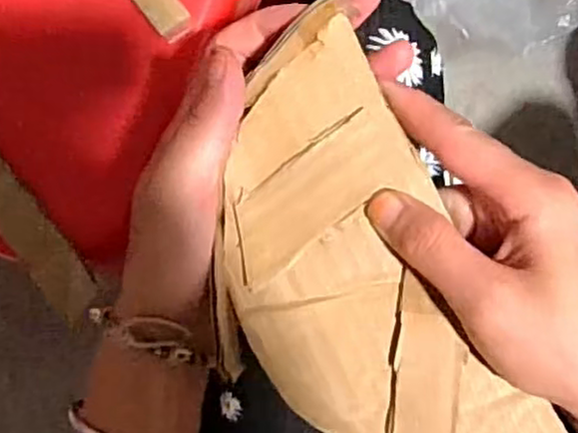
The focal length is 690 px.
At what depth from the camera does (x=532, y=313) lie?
0.770 ft

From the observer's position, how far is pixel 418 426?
0.26 metres

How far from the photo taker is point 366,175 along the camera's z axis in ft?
0.88

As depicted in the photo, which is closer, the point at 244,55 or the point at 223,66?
the point at 223,66

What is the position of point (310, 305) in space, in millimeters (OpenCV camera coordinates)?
(9, 34, 270)

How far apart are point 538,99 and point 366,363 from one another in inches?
25.92

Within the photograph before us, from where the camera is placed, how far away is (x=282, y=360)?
268mm

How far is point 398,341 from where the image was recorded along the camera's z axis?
0.27 m

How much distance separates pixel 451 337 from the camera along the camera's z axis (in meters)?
0.26

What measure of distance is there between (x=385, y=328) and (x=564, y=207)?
0.263 ft

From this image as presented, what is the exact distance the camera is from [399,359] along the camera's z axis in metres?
0.26

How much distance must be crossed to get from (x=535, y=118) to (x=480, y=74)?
87 mm

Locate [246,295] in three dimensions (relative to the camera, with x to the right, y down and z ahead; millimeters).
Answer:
(-16, 30, 268)

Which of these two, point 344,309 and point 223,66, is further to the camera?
point 344,309

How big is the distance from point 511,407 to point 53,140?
0.784 feet

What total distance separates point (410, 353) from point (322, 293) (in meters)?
0.04

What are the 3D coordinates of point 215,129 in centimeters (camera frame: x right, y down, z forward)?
(-2.7, -3.2, 25.1)

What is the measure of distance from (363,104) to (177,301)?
10.5 cm

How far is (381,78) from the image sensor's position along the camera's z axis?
0.27 meters

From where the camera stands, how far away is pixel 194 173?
0.25m
